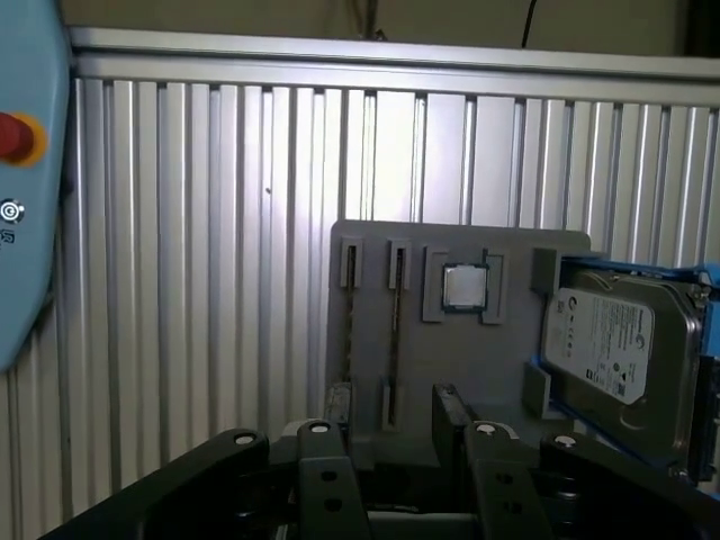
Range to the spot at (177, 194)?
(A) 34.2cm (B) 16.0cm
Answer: A
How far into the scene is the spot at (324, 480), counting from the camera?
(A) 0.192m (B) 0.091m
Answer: B
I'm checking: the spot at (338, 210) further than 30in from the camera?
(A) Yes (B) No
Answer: B
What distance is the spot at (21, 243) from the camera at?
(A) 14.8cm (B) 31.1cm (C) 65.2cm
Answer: B
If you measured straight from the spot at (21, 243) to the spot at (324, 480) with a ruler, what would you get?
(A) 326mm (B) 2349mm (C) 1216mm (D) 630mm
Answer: A
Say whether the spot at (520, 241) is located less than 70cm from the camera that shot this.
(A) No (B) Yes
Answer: B
